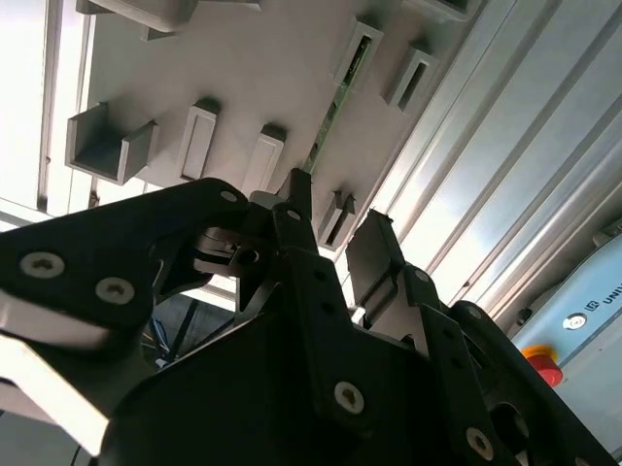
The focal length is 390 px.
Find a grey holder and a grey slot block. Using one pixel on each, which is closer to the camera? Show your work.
Grey holder: at (111, 155), depth ≈ 26.1 cm
Grey slot block: at (337, 220), depth ≈ 28.7 cm
Depths: 26.1 < 28.7
Closer: grey holder
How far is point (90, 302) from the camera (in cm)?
6.5
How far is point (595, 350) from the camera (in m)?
0.323
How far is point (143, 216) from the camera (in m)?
0.090
